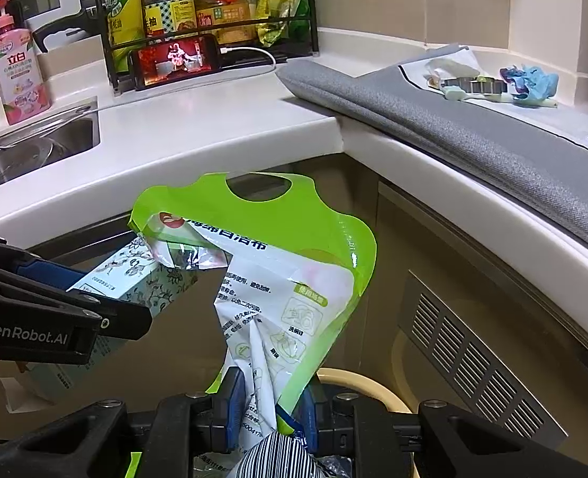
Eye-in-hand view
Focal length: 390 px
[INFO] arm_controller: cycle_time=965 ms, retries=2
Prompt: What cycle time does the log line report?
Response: The log line reports a cycle time of 965 ms.

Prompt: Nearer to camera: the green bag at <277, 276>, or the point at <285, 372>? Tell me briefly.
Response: It's the point at <285, 372>.

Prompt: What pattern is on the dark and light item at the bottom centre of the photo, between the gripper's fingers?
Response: It has thin dark and light stripes.

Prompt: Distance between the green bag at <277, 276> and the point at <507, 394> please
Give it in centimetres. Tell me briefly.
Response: They're about 27.0 cm apart.

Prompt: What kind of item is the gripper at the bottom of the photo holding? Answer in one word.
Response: Packaging

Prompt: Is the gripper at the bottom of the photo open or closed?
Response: Mostly closed, around an item

